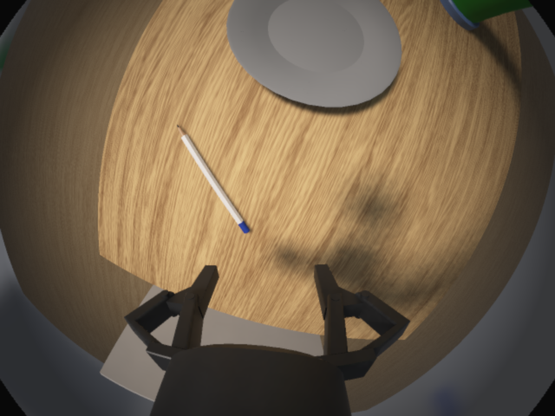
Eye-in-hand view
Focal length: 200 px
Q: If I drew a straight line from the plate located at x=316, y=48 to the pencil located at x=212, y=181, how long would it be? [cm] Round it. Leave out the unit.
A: 17
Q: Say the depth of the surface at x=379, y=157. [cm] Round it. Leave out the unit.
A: 20
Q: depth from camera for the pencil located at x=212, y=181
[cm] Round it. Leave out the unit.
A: 20
